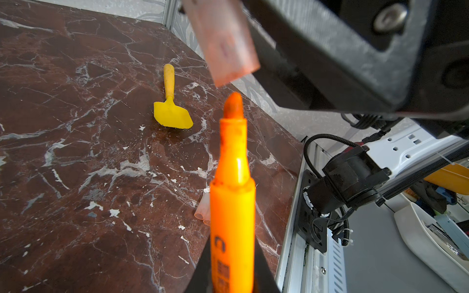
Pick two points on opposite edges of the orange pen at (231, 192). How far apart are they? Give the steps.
Actual size ≈ 1.3 cm
Opposite edges: (210, 192), (255, 193)
Size in pixels = √((255 − 210)² + (193 − 192)²) = 45 px
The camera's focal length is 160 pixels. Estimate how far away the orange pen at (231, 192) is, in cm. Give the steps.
Depth = focal length × actual size / size in pixels = 160 × 1.3 / 45 = 4.6 cm
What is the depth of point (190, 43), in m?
0.710
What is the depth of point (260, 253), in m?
0.073
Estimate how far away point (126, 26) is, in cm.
49.6
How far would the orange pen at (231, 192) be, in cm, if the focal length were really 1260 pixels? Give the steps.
Depth = focal length × actual size / size in pixels = 1260 × 1.3 / 45 = 36.4 cm
